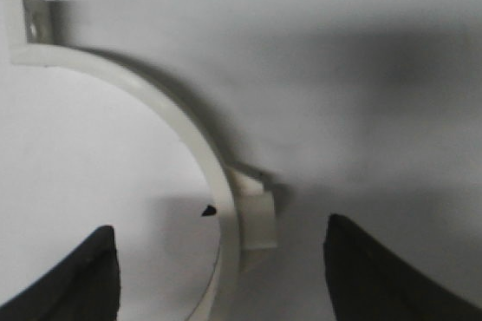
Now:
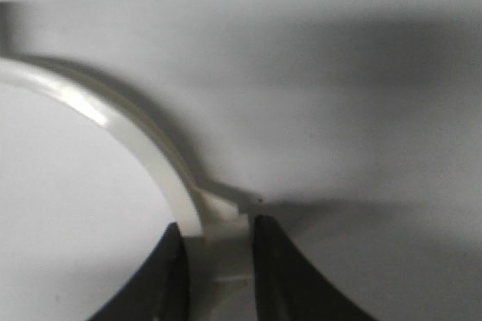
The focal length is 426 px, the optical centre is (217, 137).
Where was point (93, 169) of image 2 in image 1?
[126, 148]
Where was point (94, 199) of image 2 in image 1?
[125, 174]
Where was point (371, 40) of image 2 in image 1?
[373, 46]
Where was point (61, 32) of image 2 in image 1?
[106, 28]
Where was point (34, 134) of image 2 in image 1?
[77, 115]
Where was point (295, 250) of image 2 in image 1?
on the gripper
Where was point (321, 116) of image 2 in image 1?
[327, 111]
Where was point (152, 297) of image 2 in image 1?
on the gripper
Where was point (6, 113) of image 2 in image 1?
[54, 95]
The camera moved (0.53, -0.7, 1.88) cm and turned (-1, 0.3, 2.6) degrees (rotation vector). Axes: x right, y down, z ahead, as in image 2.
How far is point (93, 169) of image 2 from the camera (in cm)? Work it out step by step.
Match in image 1: (126, 148)
Lens distortion: small
Without the rotation = (126, 148) rotated by (1, -0.3, -2.6) degrees = (124, 145)
Shift in x = 124 − 93 = 31 px
Pixels from centre = 124 − 217 = -93 px
Depth = (focal length × move right − pixels from centre × move ahead) / shift = (426 × 0.53 − (-93) × 1.88) / 31 = (225.78 − (-174.84)) / 31 = 400.62 / 31 = 12.9 cm
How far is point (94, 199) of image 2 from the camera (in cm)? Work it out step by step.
Match in image 1: (125, 174)
Lens distortion: small
Without the rotation = (125, 174) rotated by (1, -0.3, -2.6) degrees = (124, 171)
Shift in x = 124 − 94 = 30 px
Pixels from centre = 124 − 217 = -93 px
Depth = (focal length × move right − pixels from centre × move ahead) / shift = (426 × 0.53 − (-93) × 1.88) / 30 = (225.78 − (-174.84)) / 30 = 400.62 / 30 = 13.4 cm
